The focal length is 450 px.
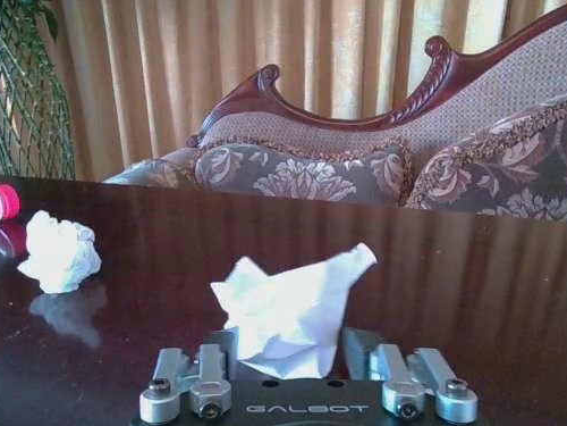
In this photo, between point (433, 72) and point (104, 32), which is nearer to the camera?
point (433, 72)

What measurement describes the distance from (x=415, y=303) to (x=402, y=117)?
1365mm

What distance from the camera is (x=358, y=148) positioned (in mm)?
1499

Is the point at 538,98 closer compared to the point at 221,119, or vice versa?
the point at 538,98

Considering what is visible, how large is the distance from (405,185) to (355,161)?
169 millimetres

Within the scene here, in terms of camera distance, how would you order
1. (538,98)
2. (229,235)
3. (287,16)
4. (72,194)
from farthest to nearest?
1. (287,16)
2. (538,98)
3. (72,194)
4. (229,235)

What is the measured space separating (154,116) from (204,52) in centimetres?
43.4

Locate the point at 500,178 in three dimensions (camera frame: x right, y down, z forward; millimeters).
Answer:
(585, -91, 1216)

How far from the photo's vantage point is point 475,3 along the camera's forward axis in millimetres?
1816

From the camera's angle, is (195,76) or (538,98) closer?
(538,98)

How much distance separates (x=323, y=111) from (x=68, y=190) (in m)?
1.766

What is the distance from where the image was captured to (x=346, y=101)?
2.091 m

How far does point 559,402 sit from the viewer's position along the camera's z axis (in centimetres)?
19.5

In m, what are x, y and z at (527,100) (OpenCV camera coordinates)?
(0.716, -0.328, 1.336)

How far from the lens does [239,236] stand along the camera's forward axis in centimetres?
37.5

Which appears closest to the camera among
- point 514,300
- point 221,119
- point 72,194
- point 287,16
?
point 514,300

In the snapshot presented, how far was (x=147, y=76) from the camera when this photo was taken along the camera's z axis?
7.626 ft

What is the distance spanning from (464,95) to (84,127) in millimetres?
2062

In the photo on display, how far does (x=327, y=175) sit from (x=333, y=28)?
94.1cm

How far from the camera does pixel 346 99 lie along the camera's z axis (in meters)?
2.087

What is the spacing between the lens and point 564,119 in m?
1.165

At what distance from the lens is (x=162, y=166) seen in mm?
1496

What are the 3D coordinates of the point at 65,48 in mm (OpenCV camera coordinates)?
(-1188, -894, 2419)
